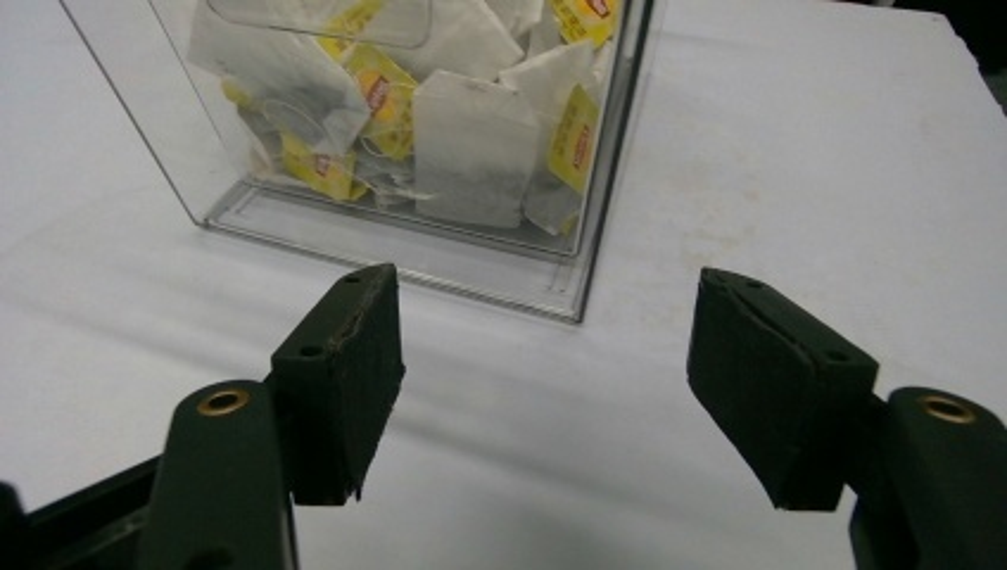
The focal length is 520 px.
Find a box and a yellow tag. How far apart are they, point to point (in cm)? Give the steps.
Box: at (376, 131), depth ~ 17.1 cm
Yellow tag: at (571, 148), depth ~ 15.5 cm
Difference across the image ~ 6.3 cm
Depth difference = 17.1 - 15.5 = 1.6 cm
Straight-line distance = sqrt(difference across the image**2 + depth difference**2) = sqrt(6.3**2 + 1.6**2) = 6.5 cm
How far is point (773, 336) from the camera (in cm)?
7.8
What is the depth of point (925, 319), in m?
0.178
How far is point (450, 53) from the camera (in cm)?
15.1
